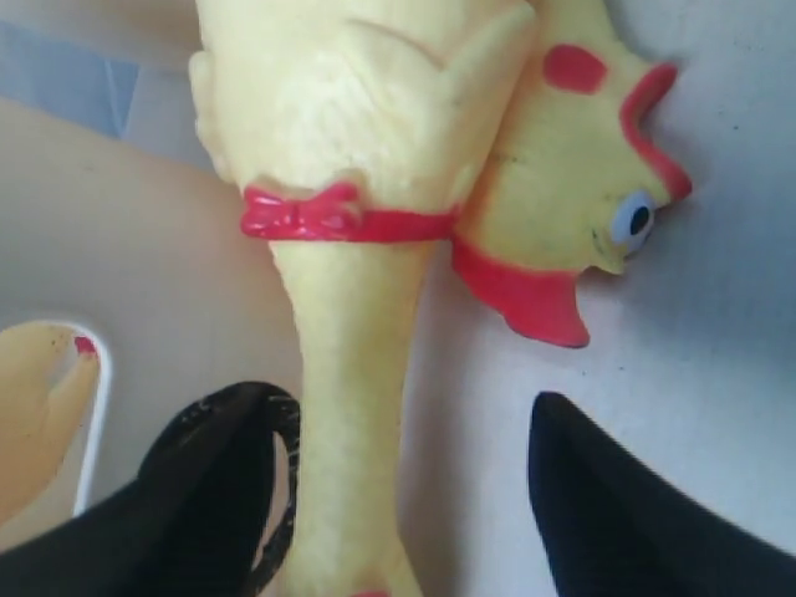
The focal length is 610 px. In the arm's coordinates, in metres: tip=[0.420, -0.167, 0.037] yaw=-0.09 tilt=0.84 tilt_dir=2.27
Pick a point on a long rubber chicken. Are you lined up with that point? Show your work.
Long rubber chicken: pixel (350, 115)
Spot straight below the gripper: (543, 421)
Gap right in the image ≈ -0.004 m
Gap up in the image ≈ 0.063 m
Image right, in the arm's axes = (cos(yaw), sin(yaw)) = (cos(-0.09), sin(-0.09)) = (0.996, -0.090)
Image up, in the arm's axes = (-sin(yaw), cos(yaw)) = (0.090, 0.996)
Move = gap right × image right + gap up × image up = -0.004 × (0.996, -0.090) + 0.063 × (0.090, 0.996) = (0.002, 0.063) m
Target = tip + move = (0.420, -0.167) + (0.002, 0.063) = (0.422, -0.104) m
Length of the move = √(0.002² + 0.063²) = 0.063 m
Lined up (within 0.02 m)? 0.063 ≥ 0.02, so no
